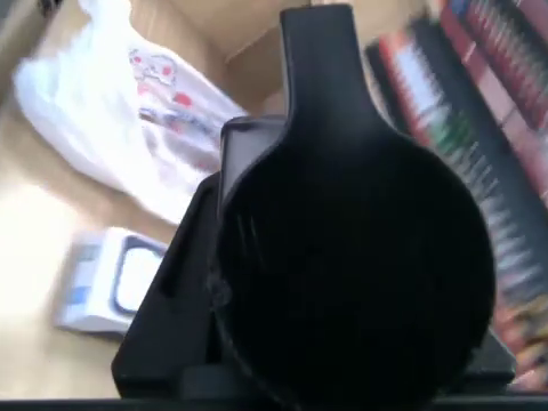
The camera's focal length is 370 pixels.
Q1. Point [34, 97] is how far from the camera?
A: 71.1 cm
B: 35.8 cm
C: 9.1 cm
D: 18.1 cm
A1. B: 35.8 cm

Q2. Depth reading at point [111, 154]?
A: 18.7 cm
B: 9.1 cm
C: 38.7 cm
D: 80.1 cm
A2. C: 38.7 cm

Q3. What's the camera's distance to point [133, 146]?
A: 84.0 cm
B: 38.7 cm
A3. B: 38.7 cm

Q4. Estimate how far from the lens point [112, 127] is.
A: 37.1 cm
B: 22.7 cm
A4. A: 37.1 cm

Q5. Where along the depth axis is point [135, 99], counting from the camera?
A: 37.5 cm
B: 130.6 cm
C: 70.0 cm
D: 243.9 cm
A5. A: 37.5 cm

